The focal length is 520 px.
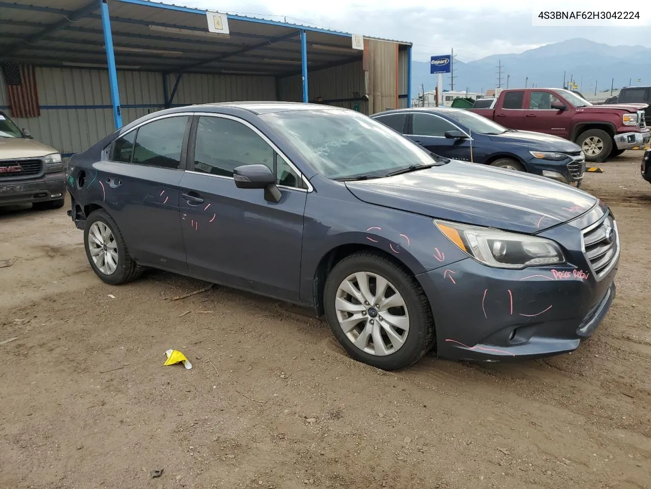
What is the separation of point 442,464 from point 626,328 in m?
2.15

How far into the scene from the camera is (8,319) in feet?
14.0

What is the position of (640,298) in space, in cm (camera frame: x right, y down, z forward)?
(261, 45, 434)

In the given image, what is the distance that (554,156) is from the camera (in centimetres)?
823

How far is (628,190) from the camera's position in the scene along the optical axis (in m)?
9.69

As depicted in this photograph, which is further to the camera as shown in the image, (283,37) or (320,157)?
(283,37)

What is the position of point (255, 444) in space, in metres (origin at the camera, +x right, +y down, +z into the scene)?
(-0.35, 0.99, 2.61)

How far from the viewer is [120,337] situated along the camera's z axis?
387 centimetres

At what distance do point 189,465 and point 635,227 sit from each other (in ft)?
21.6

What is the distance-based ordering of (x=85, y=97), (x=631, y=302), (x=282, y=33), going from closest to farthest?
(x=631, y=302), (x=282, y=33), (x=85, y=97)

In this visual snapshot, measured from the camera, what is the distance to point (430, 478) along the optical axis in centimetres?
235

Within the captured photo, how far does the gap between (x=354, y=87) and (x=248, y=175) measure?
1827 cm

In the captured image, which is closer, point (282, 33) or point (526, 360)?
point (526, 360)

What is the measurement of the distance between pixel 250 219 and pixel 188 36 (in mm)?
12930

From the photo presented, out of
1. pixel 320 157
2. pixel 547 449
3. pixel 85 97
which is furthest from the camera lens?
pixel 85 97

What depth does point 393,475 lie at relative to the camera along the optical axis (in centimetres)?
238

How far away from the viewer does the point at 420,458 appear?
248cm

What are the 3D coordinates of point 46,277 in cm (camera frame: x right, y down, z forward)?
(-286, 34, 535)

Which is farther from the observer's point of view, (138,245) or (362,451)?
(138,245)

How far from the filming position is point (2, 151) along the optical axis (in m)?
8.05

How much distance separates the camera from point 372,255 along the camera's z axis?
10.2ft

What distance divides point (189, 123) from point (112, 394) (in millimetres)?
2146

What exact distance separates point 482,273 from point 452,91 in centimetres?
4960
